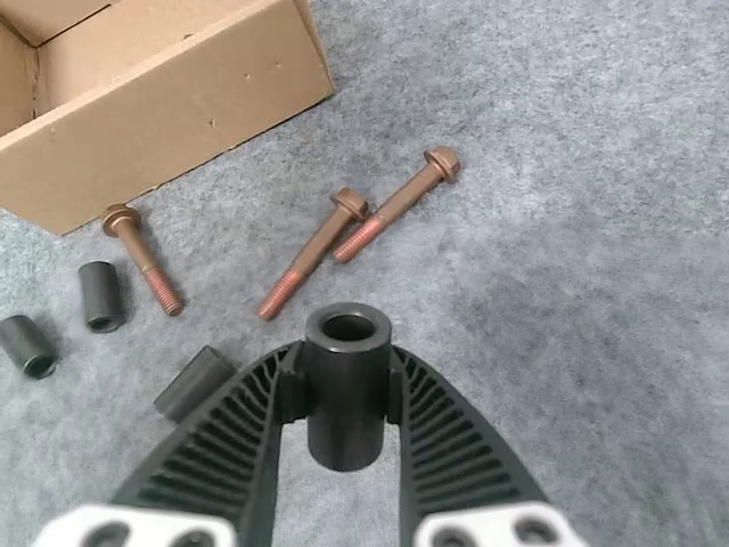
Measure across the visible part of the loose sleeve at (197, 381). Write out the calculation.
Actual span ≈ 3.5 cm
Edges: (164, 415), (223, 356)
Span in pixels = sqrt((223 - 164)^2 + (415 - 356)^2) = 83 px
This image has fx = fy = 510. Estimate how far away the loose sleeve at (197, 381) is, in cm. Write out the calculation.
Depth = focal length * actual span / span in pixels = 510 * 3.5 / 83 = 21.5 cm
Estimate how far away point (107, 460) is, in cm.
24.0
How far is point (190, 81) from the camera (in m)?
0.249
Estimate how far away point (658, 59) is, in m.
0.254
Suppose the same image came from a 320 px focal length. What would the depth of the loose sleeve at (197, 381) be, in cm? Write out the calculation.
Depth = focal length * actual span / span in pixels = 320 * 3.5 / 83 = 13.5 cm
